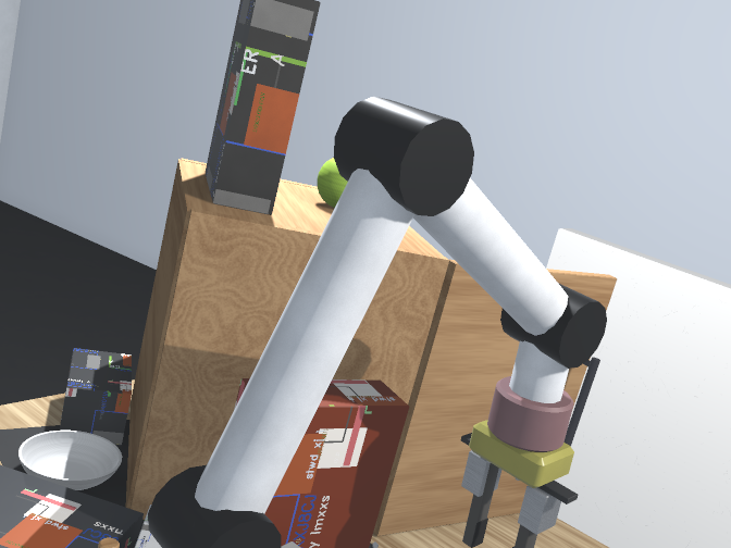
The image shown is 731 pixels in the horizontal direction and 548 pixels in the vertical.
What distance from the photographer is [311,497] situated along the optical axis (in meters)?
0.782

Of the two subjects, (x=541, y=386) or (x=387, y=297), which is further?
(x=387, y=297)

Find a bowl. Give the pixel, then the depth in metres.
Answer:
[70, 458], 0.933 metres

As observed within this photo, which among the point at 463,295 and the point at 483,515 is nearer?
the point at 483,515

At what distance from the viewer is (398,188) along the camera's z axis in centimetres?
50.2

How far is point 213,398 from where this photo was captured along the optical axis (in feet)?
2.769

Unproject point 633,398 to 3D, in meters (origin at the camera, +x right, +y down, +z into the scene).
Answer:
(0.670, 0.311, 2.035)

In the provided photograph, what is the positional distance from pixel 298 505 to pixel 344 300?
32.9 cm

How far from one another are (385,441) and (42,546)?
32.4cm

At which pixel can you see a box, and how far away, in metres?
(259, 101), 0.814 metres

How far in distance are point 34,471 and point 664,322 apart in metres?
1.553

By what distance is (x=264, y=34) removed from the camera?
0.796 metres

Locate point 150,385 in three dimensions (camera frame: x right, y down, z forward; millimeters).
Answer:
(-217, 113, 841)

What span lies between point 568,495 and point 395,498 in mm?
258

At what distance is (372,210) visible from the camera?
51.7cm

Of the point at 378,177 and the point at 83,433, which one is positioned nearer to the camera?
the point at 378,177

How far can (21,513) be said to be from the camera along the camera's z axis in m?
0.786

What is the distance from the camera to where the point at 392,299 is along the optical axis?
858mm

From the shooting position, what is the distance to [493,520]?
1.042 meters
